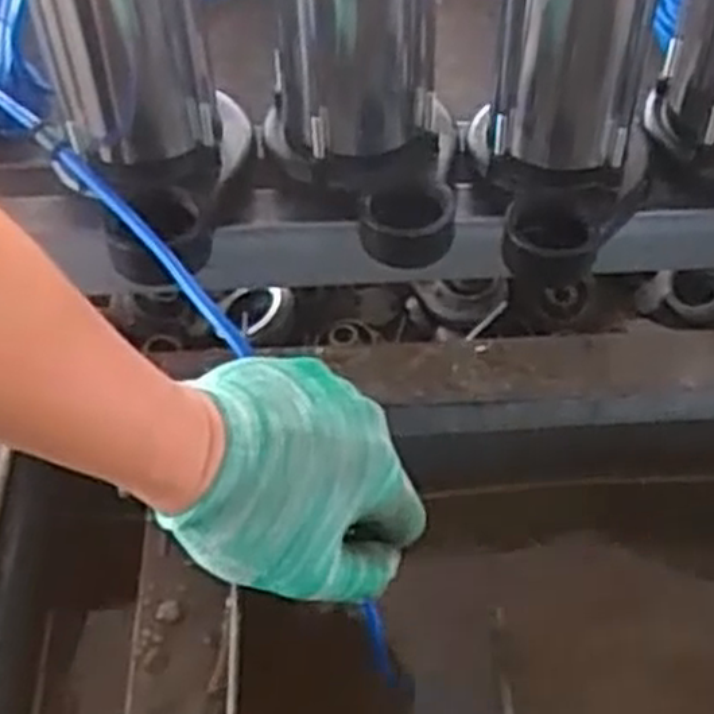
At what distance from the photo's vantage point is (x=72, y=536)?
692mm

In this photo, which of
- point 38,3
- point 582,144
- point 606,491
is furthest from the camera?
point 606,491

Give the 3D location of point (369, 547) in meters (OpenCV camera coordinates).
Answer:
(0.007, 0.086, 0.481)

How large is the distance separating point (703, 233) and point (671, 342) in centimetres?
11.1

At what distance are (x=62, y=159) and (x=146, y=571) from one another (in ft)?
0.789

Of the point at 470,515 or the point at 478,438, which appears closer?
the point at 478,438

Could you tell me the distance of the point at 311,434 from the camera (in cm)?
45.8

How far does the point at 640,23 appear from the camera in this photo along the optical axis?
51.2cm

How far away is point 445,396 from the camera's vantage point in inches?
22.15

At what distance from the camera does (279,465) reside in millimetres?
445

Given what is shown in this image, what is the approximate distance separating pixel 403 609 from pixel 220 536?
8.27 inches

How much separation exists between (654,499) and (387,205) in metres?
0.260

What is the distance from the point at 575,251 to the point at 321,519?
225mm

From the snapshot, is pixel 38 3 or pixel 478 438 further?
pixel 478 438

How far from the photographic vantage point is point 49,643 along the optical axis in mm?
695

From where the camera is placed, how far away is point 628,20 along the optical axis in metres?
0.510

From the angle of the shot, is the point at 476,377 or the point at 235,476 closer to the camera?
the point at 235,476

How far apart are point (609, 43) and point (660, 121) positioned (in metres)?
0.142

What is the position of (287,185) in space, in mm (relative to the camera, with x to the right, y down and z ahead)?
(-42, -105, 628)

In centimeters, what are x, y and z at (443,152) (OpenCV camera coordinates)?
(5.4, -12.7, 62.6)

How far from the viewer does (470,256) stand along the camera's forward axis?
646mm

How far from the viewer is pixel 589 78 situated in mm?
551

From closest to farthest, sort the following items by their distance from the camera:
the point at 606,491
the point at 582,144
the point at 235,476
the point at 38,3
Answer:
the point at 235,476
the point at 38,3
the point at 582,144
the point at 606,491
